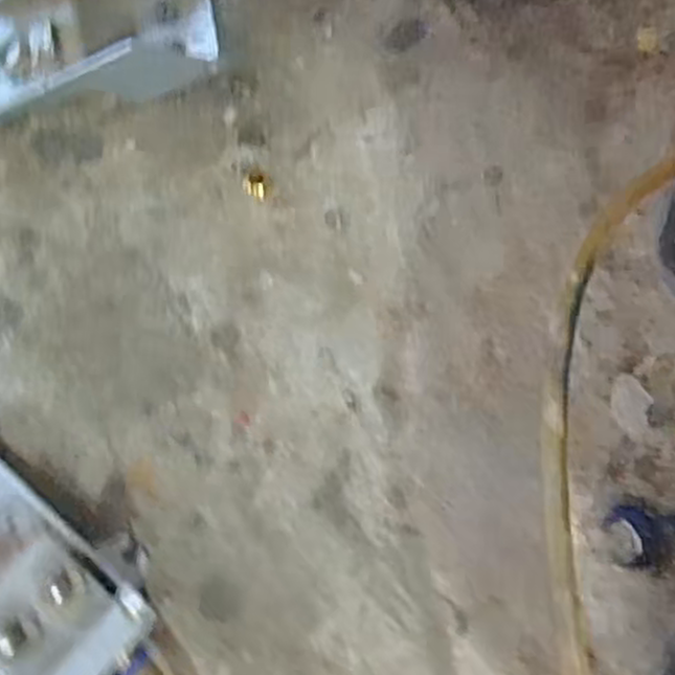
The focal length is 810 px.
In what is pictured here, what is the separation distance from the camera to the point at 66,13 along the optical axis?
0.447 m

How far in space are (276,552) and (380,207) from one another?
0.195 m

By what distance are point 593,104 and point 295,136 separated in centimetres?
17.8

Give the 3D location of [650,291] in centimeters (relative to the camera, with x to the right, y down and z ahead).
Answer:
(17.3, -2.6, 44.9)

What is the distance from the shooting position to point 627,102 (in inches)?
18.59

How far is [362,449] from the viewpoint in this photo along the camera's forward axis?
0.426 m

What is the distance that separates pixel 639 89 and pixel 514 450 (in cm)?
22.7

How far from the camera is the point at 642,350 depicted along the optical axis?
17.44 inches

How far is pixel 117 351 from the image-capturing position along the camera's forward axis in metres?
0.432

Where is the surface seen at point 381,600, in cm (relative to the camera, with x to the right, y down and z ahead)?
(2.2, 13.0, 41.0)

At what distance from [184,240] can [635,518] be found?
0.913ft

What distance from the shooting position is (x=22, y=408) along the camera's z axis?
1.387ft

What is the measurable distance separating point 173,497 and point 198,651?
74 millimetres

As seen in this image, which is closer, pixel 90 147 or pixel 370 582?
pixel 370 582

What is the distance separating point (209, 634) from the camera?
1.313ft

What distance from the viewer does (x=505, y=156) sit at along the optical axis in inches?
18.25

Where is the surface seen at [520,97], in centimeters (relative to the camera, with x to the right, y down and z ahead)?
(10.8, -14.2, 47.1)

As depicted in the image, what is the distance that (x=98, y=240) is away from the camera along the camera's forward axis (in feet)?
1.456

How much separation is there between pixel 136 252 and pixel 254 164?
0.084 metres
